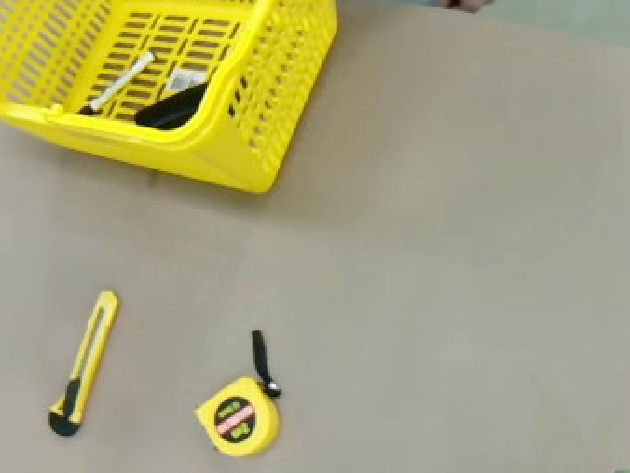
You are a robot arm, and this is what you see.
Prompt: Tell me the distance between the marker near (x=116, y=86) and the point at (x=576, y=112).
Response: Approximately 0.461 m

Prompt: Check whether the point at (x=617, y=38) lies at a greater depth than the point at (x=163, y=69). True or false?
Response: True

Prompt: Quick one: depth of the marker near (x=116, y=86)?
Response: Approximately 0.690 m

